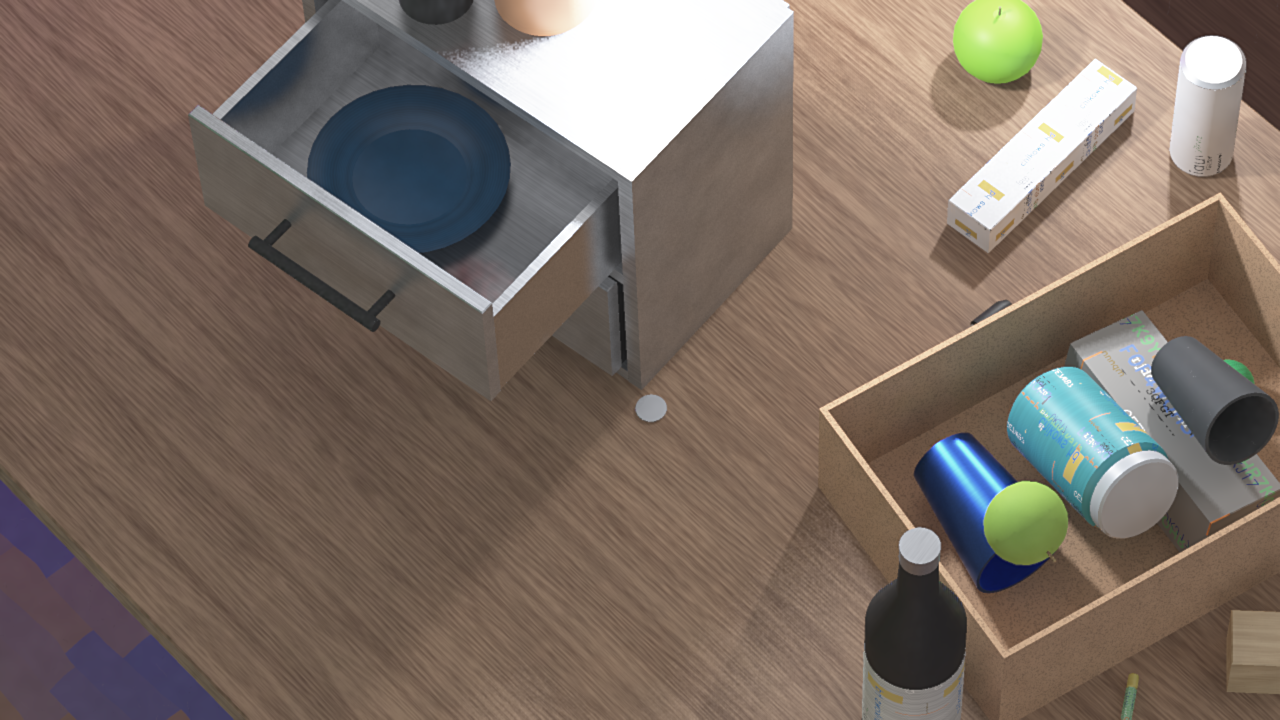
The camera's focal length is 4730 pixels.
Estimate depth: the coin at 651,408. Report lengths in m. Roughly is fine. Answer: 3.8
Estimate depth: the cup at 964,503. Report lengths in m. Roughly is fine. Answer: 3.7
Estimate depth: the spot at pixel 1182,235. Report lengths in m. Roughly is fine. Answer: 3.8
